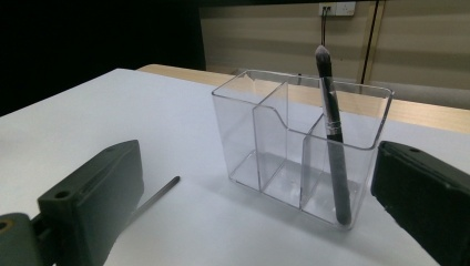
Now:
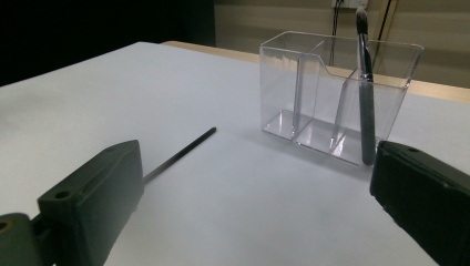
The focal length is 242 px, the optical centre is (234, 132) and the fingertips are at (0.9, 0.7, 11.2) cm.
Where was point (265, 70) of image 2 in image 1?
[222, 117]
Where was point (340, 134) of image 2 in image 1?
[312, 185]
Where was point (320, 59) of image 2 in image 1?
[277, 109]
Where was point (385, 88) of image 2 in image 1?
[349, 148]
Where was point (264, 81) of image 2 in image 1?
[222, 128]
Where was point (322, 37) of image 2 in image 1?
[286, 76]
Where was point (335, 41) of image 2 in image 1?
[300, 80]
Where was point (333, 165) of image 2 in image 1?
[305, 224]
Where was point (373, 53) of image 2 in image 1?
[340, 94]
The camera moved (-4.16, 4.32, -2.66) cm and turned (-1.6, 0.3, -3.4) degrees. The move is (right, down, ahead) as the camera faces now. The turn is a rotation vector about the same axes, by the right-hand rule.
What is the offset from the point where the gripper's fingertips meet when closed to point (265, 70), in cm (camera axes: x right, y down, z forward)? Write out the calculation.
Match in image 1: (222, 117)
Lens distortion: small
With the camera's turn undone = (222, 117) rotated by (1.6, -0.3, 3.4) degrees = (222, 109)
Disparity in x = 222 - 265 = -43 px
Pixels from centre = 222 - 234 = -12 px
Depth = (focal length * move right - pixels from centre * move ahead) / disparity = (242 * (-4.16) - (-12) * (-2.66)) / (-43) = (-1006.72 - 31.92) / (-43) = -1038.64 / (-43) = 24.2 cm
Right of the camera = (x - centre x) * depth / focal length = (265 - 234) * 24.2 / 242 = 3.1 cm
Down from the camera = (y - centre y) * depth / focal length = (70 - 132) * 24.2 / 242 = -6.2 cm
Offset = (right, down, depth) - fingertips = (3.1, -6.2, 24.2) - (0.9, 0.7, 11.2) = (2.2, -6.9, 13.0) cm
Is that point where the fingertips would close? no
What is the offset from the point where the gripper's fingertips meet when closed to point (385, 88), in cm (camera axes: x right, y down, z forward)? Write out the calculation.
Match in image 1: (349, 148)
Lens distortion: small
With the camera's turn undone = (349, 148) rotated by (1.6, -0.3, 3.4) degrees = (346, 148)
Disparity in y = 148 - 88 = 60 px
Pixels from centre = 148 - 132 = 16 px
Depth = (focal length * move down - pixels from centre * move ahead) / disparity = (242 * 4.32 - 16 * (-2.66)) / 60 = (1045.44 - (-42.56)) / 60 = 1088 / 60 = 18.1 cm
Right of the camera ~ 11.4 cm
Down from the camera ~ -3.4 cm
Offset = (right, down, depth) - fingertips = (11.4, -3.4, 18.1) - (0.9, 0.7, 11.2) = (10.5, -4.1, 6.9) cm
Is that point where the fingertips would close? no
